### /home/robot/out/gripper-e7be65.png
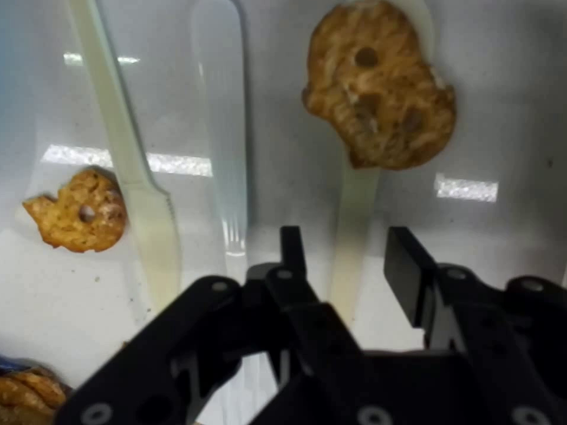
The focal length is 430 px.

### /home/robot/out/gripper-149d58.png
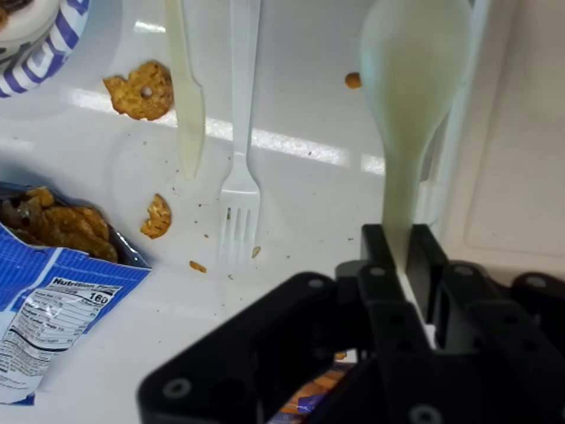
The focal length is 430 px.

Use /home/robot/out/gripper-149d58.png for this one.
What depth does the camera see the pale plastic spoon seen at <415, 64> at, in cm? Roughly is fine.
14 cm.

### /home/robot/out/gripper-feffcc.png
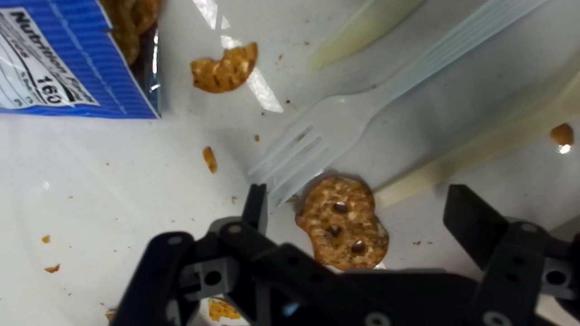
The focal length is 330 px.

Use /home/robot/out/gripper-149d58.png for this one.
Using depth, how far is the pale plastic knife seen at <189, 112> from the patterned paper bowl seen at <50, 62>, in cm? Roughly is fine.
8 cm.

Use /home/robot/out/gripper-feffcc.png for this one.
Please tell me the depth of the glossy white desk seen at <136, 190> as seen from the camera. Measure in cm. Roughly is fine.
17 cm.

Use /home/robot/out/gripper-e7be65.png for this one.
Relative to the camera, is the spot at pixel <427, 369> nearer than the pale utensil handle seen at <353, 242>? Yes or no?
Yes.

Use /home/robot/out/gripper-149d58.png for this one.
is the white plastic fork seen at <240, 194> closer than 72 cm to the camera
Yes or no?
Yes.

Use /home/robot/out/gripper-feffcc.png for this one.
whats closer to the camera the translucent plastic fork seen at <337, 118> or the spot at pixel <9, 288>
The translucent plastic fork seen at <337, 118>.

